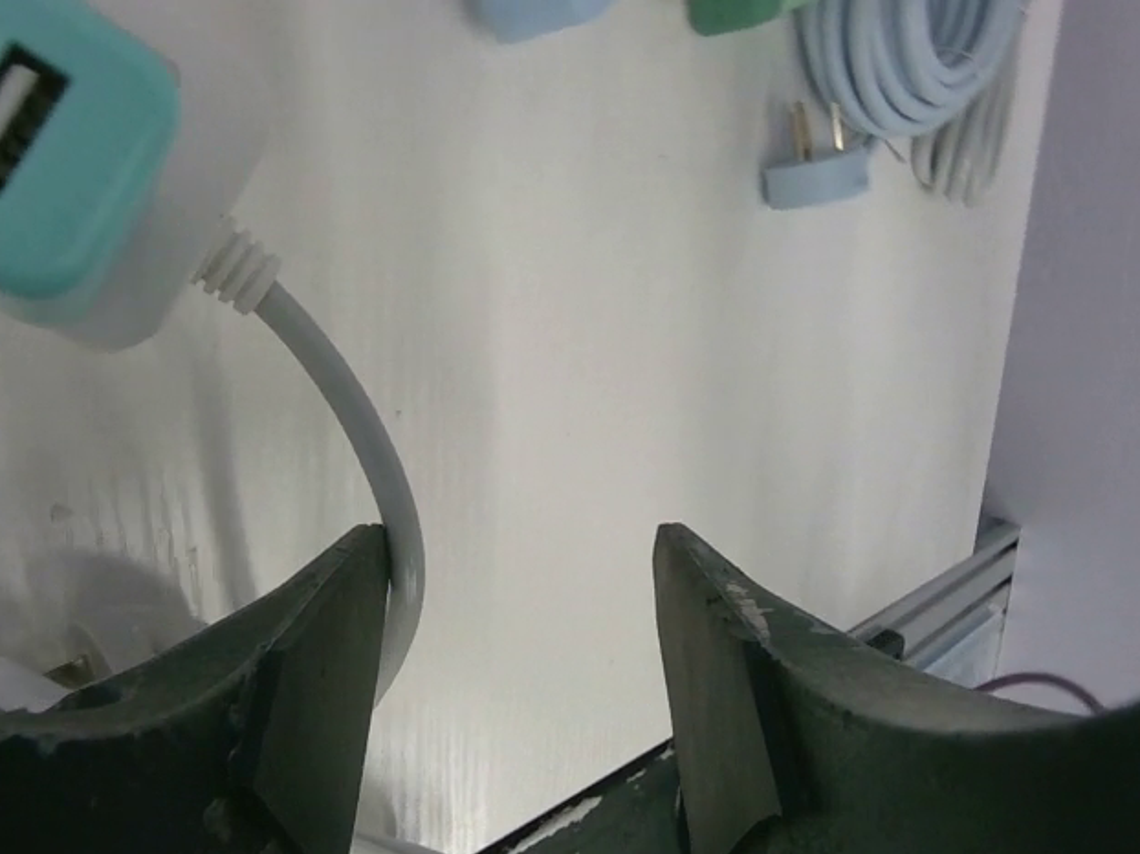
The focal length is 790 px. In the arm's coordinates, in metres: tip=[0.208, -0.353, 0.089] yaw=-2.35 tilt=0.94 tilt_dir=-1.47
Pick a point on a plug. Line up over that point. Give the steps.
Plug: pixel (823, 175)
Where the gripper would land: (324, 466)
Error right in the picture ≈ 0.186 m
Error up in the picture ≈ 0.084 m
Picture right, in the arm's axes = (cos(yaw), sin(yaw)) = (cos(-2.35), sin(-2.35)) = (-0.703, -0.711)
Picture up, in the arm's axes = (-sin(yaw), cos(yaw)) = (0.711, -0.703)
Move = error right · picture right + error up · picture up = 0.186 · (-0.703, -0.711) + 0.084 · (0.711, -0.703) = (-0.071, -0.191) m
Goal = tip + move = (0.208, -0.353) + (-0.071, -0.191) = (0.137, -0.544) m
Length of the move = √((-0.071)² + (-0.191)²) = 0.204 m
Lined up to begin with (within 0.02 m)? 0.204 ≥ 0.02, so no
